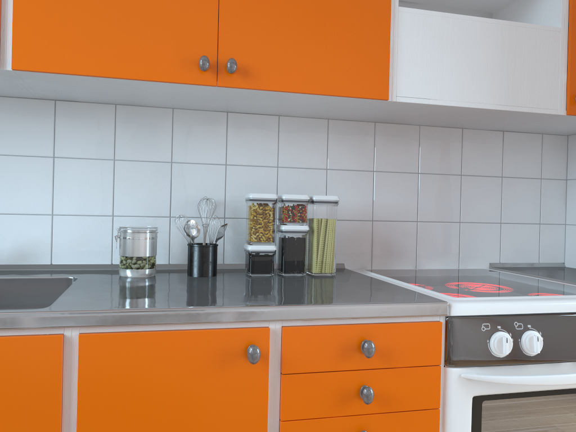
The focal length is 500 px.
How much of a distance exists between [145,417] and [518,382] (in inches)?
34.3

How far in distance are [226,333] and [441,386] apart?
1.81 ft

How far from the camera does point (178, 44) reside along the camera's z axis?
135cm

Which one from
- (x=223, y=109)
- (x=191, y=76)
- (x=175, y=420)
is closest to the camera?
(x=175, y=420)

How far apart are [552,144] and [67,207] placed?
1.90 meters

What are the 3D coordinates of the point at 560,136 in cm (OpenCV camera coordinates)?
(120, -31, 208)

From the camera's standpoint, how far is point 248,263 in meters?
1.56

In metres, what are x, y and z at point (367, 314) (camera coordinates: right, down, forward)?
(0.22, 0.24, 1.15)

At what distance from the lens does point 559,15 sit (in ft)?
5.44

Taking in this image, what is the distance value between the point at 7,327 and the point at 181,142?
0.89 metres

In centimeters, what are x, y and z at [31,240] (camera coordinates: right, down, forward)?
(-78, 10, 160)

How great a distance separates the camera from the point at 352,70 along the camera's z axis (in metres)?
1.47

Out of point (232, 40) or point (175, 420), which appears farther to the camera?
point (232, 40)

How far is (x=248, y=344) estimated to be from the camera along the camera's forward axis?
1086 mm

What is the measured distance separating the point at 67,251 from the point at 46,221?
0.12m

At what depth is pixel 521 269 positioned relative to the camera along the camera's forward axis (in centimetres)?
195

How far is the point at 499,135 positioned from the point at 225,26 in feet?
4.04

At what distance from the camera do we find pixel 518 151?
6.65 ft

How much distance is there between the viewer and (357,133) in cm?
186

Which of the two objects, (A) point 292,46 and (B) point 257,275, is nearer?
(A) point 292,46

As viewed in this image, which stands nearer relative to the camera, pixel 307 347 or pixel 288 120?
pixel 307 347

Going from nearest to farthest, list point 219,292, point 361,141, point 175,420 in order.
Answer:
point 175,420 < point 219,292 < point 361,141

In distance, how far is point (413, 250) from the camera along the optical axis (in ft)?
6.30
